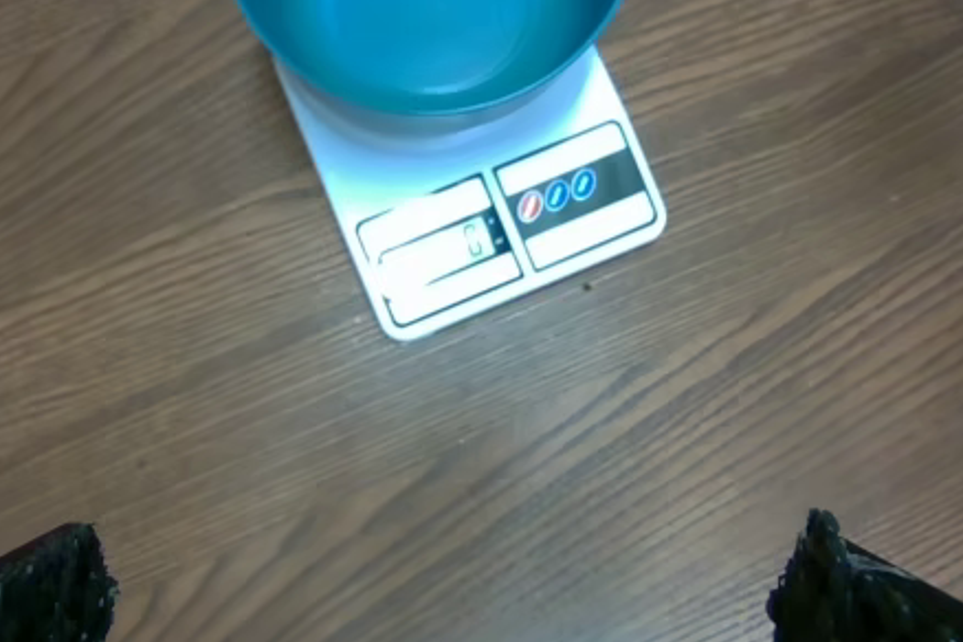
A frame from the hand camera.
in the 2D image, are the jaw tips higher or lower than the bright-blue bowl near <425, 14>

lower

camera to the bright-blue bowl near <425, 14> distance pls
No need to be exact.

34 cm

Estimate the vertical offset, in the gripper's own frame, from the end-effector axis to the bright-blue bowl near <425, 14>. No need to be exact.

5 cm up

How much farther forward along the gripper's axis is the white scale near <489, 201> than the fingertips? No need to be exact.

27 cm

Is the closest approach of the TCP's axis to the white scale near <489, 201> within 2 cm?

no

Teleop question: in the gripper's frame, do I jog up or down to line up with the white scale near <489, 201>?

down

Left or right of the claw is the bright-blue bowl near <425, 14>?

left

